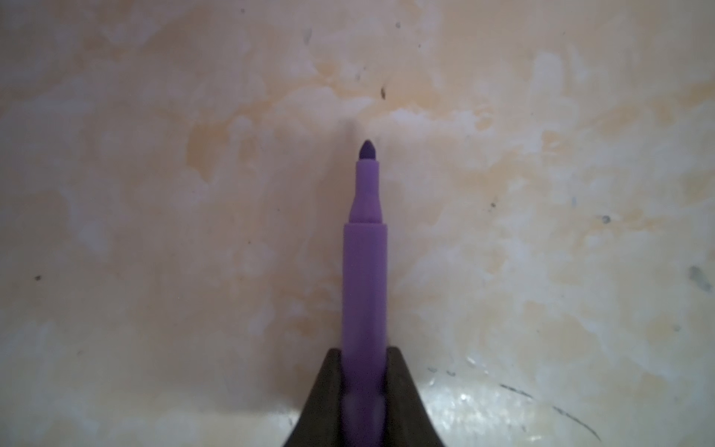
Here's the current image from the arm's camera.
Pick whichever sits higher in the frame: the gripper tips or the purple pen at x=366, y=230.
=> the purple pen at x=366, y=230
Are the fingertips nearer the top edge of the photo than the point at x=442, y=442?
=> yes
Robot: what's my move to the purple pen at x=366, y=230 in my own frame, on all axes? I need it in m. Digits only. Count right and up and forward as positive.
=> 0.002, 0.048, 0.010
